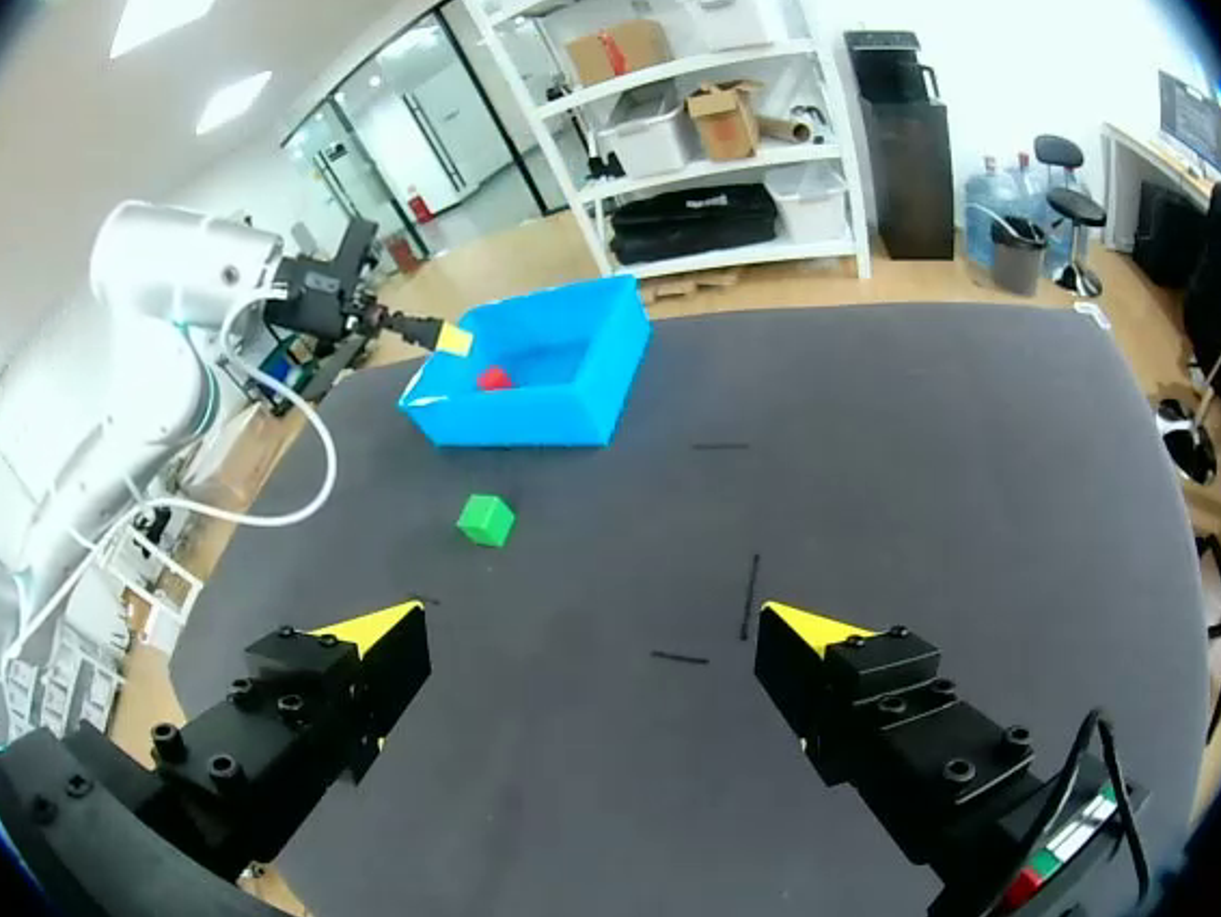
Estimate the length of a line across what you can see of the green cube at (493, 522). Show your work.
True size ≈ 4.6 cm
Opposite edges: (462, 507), (513, 532)
Apparent size = √((513 − 462)² + (532 − 507)²) = 57 px
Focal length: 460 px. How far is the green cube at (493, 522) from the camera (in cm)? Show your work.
Distance from the camera = focal length × true size ÷ apparent size = 460 × 4.6 ÷ 57 = 37.1 cm
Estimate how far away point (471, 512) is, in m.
0.360
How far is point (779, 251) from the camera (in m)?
1.593
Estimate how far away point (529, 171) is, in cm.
314.4
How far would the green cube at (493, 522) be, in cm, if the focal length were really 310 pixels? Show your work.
Distance from the camera = focal length × true size ÷ apparent size = 310 × 4.6 ÷ 57 = 25.0 cm
